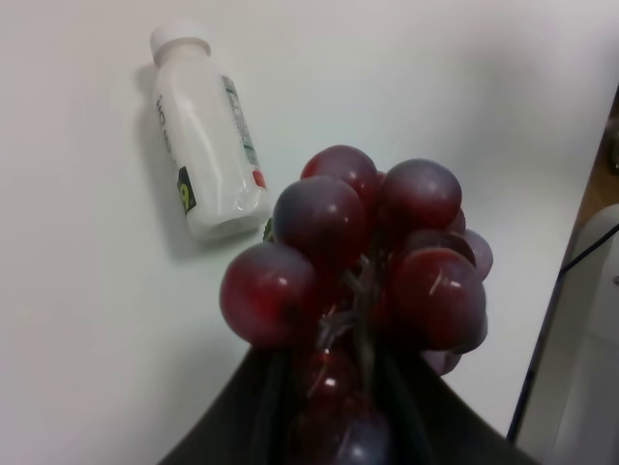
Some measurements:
A string stretched from the surface at (173,344) to the surface at (91,187) would measure 12.6 centimeters.
Checking the surface at (519,427) against the surface at (548,24), the one with less depth is the surface at (548,24).
Going straight from the surface at (208,264) to the surface at (97,206) covers 8.8 centimeters.
The straight-line distance between the surface at (548,24) and the surface at (519,427) is 37.8 centimeters.
From the look of it, the surface at (208,264) is 41.0 centimeters from the camera.
The surface at (91,187) has a depth from the camera of 41.7 centimeters.
The distance between the lens and the surface at (97,206) is 41.4 centimeters.
The surface at (173,344) sits 39.4 centimeters from the camera.
